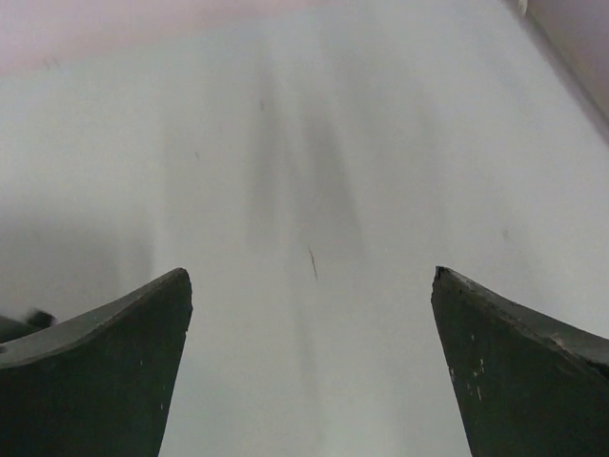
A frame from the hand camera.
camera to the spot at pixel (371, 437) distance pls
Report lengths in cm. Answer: 23.7
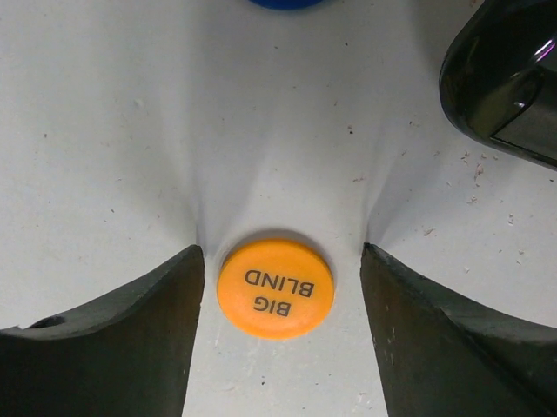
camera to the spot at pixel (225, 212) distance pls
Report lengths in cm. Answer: 14.5
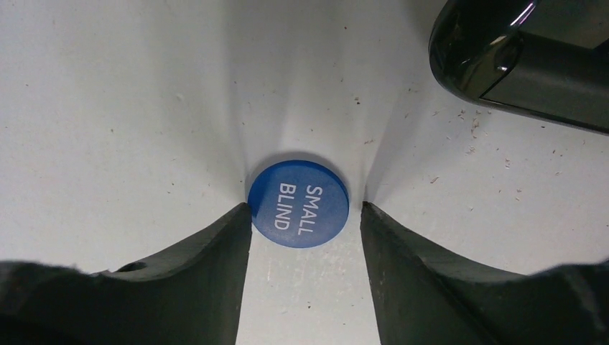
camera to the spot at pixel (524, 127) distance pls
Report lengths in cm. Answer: 12.8
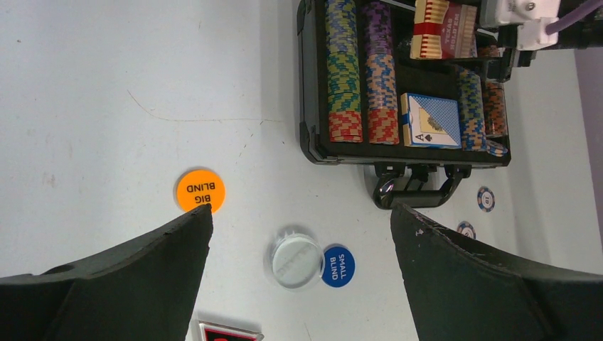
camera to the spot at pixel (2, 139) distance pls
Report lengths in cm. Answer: 25.8
